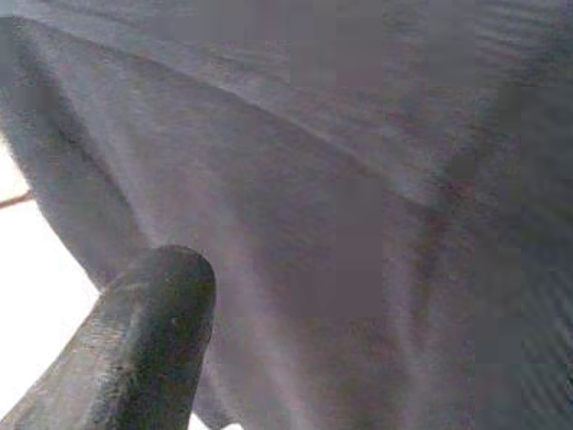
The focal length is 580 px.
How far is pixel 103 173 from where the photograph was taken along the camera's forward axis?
15.9 cm

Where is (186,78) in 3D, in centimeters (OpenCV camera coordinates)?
(-1.6, -2.2, 9.6)

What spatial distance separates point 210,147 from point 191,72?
0.58 inches

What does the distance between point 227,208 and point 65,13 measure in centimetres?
4.6

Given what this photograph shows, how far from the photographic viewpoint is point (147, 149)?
0.124 m

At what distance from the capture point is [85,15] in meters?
0.107

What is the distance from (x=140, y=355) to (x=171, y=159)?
0.182 ft

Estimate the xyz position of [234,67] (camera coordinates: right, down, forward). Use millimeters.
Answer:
(-7, -21, 86)

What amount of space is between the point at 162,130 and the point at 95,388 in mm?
60

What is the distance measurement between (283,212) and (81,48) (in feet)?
0.171

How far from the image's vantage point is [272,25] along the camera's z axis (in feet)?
0.254

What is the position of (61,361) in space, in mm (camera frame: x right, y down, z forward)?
(-27, 17, 70)

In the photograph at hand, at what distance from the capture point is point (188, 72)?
0.311 feet

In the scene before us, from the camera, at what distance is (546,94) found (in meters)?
0.064

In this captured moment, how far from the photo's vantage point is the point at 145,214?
0.500 feet

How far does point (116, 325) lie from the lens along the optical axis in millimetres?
73

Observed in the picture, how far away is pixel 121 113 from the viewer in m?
0.121
